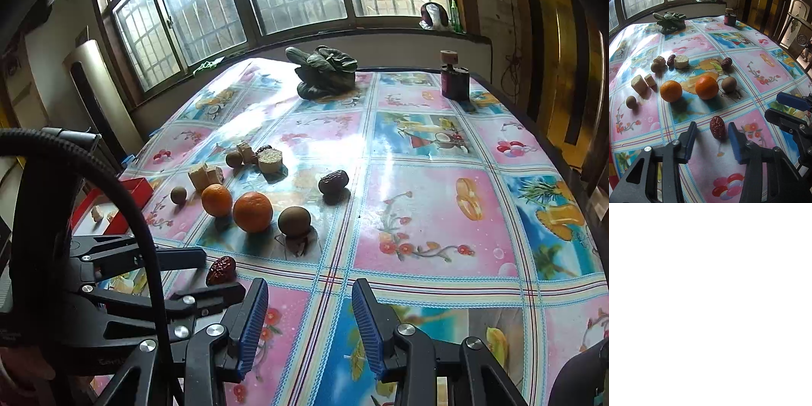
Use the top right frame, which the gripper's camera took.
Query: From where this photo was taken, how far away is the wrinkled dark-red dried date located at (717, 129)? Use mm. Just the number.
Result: 114
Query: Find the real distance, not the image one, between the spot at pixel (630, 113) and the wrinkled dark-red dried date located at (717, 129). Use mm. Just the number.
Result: 159
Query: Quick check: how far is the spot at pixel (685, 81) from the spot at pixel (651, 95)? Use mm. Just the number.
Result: 68
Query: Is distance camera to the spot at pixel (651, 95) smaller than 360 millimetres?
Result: yes
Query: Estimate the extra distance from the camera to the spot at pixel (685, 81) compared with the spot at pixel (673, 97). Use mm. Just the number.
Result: 37
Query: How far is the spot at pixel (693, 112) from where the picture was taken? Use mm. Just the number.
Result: 139
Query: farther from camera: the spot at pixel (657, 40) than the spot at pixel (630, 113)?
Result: yes
